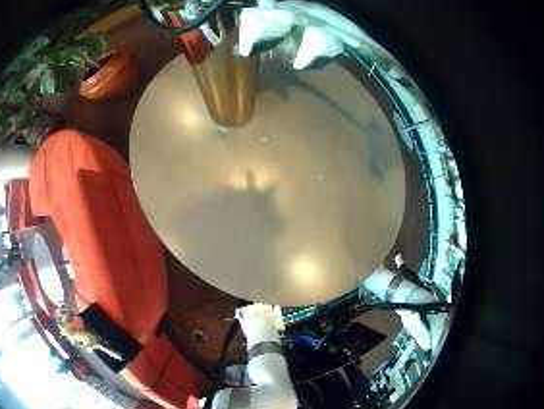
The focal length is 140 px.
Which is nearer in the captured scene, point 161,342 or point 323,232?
point 323,232

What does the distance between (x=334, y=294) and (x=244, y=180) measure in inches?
15.19

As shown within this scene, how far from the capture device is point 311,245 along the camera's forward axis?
0.354m

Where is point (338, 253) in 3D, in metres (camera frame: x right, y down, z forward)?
(0.179, 0.114, 0.371)

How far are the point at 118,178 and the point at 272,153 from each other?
0.965 m

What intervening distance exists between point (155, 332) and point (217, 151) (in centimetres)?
147.1

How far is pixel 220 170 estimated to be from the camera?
311mm

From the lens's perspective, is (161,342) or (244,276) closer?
(244,276)

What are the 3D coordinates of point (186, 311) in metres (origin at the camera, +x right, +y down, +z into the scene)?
(-0.678, 0.947, 0.878)

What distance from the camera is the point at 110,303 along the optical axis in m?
0.258

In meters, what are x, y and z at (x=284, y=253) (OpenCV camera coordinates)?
(0.034, 0.111, 0.338)

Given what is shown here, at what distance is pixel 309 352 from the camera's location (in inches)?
15.36

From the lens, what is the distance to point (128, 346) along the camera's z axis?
0.206 meters

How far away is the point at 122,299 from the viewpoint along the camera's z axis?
1.010 feet

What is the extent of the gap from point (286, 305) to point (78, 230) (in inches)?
36.42

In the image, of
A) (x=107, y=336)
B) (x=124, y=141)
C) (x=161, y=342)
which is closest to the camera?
(x=107, y=336)

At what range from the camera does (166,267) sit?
0.828 m

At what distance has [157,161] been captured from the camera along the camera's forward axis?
272mm

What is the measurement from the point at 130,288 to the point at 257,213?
739 mm

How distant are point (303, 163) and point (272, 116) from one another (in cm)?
13.2

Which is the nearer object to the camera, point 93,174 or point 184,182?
point 184,182

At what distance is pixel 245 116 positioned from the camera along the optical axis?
0.311m

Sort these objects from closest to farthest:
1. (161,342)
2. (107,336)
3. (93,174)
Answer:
(107,336) < (93,174) < (161,342)
